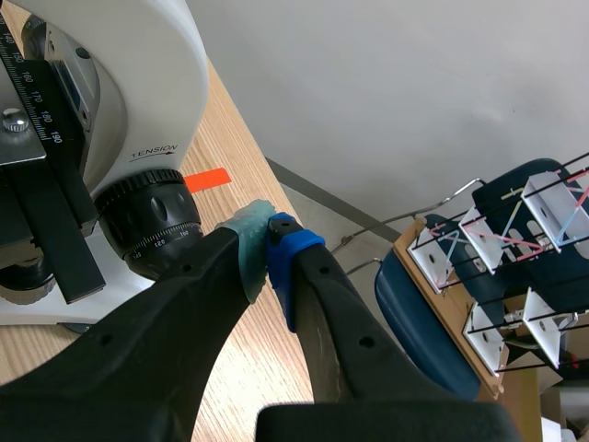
How far do you reckon the point at column 285, row 231 is from the point at column 511, row 374 (inches)?
Between the point at column 285, row 231 and the point at column 511, row 374, the distance is 62.3 inches.
How far do you reckon the point at column 154, row 92 is from the point at column 414, row 355 (inches)?
Between the point at column 154, row 92 and the point at column 414, row 355, the distance is 37.8 inches.
How far do you reckon the point at column 336, row 226 is from the point at column 294, row 39 (inches)?
Between the point at column 336, row 226 and the point at column 294, row 39, the distance is 31.5 inches.
How far from the camera would you say the point at column 28, row 246 is (inches)?
The distance between the lens and the point at column 28, row 246 is 5.2 inches.
i need the depth for the point at column 154, row 92
Give it in inches.
The camera is separated from the point at column 154, row 92 by 6.0 inches.
is the point at column 336, row 226 behind the point at column 294, row 39 depth-wise
Yes
Checking: how far is the point at column 285, row 231 from my camera right now (inches)?
The camera is separated from the point at column 285, row 231 by 4.3 inches.
Determine whether the point at column 414, row 355 is positioned at a distance of less than 15 inches from the camera.
No
